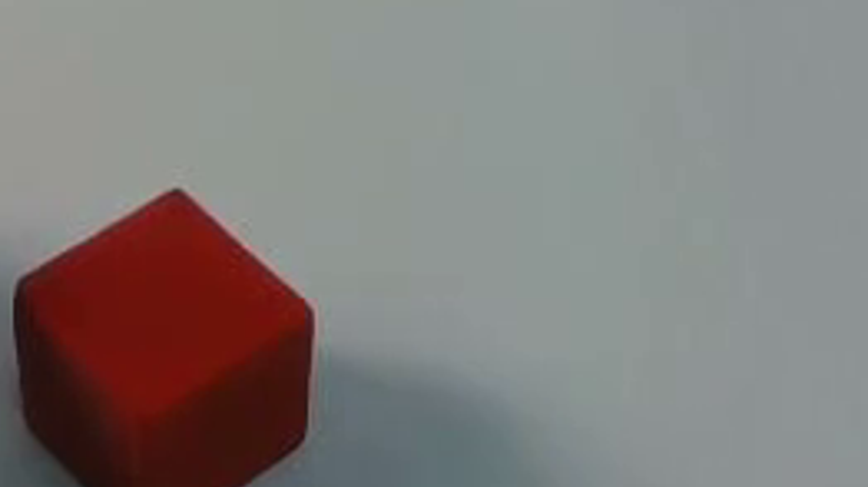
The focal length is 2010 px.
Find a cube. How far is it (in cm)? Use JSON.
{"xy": [163, 366], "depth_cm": 44.1}
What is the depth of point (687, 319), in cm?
51.6
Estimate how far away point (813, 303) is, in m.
0.520
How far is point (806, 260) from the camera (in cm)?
53.0
